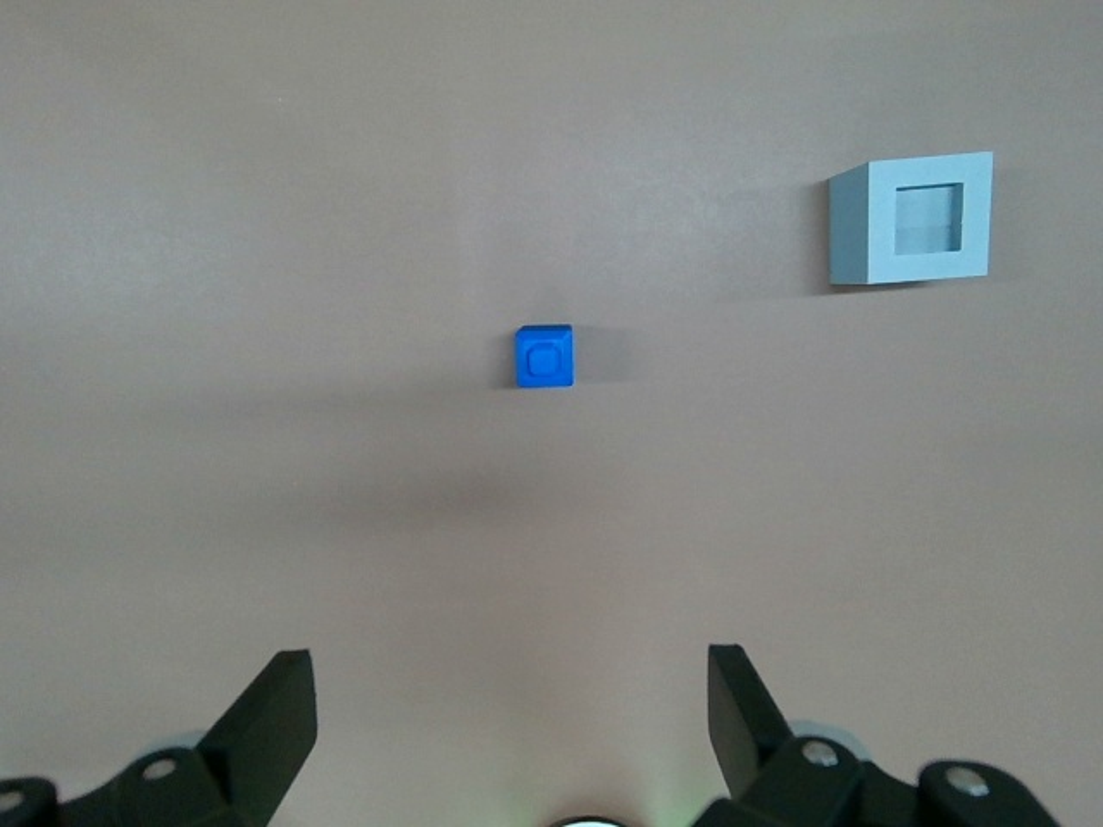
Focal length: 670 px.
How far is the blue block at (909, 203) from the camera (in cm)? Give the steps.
Physical size ≈ 8.9 cm
Endpoints: (906, 159), (916, 280)
Size in pixels = √((916 - 906)² + (280 - 159)²) = 121 px
Distance from the camera = focal length · physical size / size in pixels = 670 · 8.9 / 121 = 49.3 cm
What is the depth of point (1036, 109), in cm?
55.0
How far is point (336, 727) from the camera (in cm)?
68.7
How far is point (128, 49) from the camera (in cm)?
55.8
